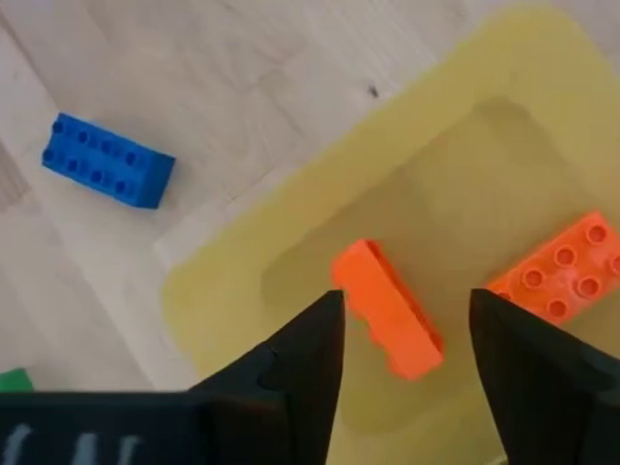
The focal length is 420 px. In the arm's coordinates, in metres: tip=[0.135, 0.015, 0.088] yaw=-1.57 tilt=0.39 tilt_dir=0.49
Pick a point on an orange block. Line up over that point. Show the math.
Orange block: at (388, 308)
Spot straight below the gripper: (426, 269)
Error right in the picture ≈ -0.015 m
Error up in the picture ≈ -0.014 m
Picture right, in the arm's axes = (cos(yaw), sin(yaw)) = (cos(-1.57), sin(-1.57)) = (0.001, -1.000)
Picture up, in the arm's axes = (-sin(yaw), cos(yaw)) = (1.000, 0.001)
Move = error right * picture right + error up * picture up = -0.015 * (0.001, -1.000) + (-0.014) * (1.000, 0.001) = (-0.014, 0.015) m
Goal = tip + move = (0.135, 0.015) + (-0.014, 0.015) = (0.121, 0.030) m
Distance to move = sqrt((-0.014)^2 + 0.015^2) = 0.021 m
Lined up before the move (within 0.02 m)? 0.021 >= 0.02, so no
